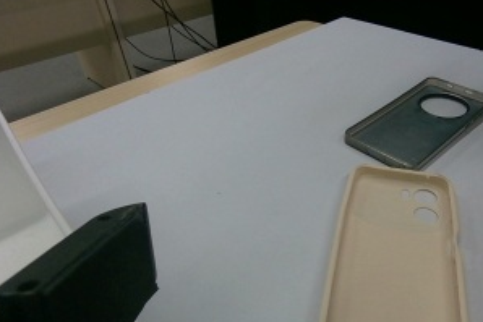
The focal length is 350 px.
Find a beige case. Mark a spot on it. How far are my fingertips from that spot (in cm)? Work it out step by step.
Where the fingertips would meet: pixel (328, 209), depth ≈ 11.2 cm
Beige case: pixel (394, 277), depth ≈ 23.2 cm
Forward = object depth - fingertip depth = 23.2 - 11.2 = 12.0 cm
Right of the fingertips ≈ 5.5 cm
Down from the fingertips ≈ 5.2 cm
Straight-line distance = √(forward² + right² + down²) = √(12.0² + 5.5² + 5.2²) = 14.2 cm
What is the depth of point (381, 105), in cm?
40.3
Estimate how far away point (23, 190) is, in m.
0.247
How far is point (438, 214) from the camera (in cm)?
27.6
